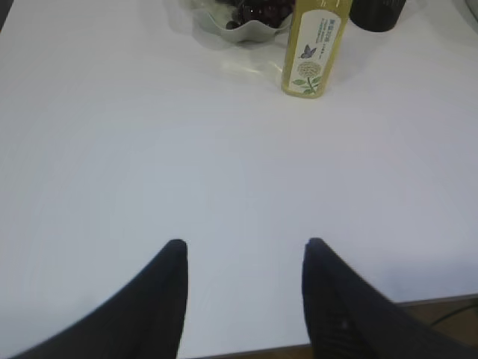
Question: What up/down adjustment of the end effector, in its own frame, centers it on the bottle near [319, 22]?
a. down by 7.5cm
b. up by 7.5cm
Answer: b

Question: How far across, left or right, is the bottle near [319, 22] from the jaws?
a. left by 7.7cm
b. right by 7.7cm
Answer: b

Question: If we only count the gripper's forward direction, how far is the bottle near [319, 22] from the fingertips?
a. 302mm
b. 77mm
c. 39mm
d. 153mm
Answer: a

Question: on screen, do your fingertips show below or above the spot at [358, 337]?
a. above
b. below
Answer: a

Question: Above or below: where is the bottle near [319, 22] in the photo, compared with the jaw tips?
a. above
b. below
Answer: a

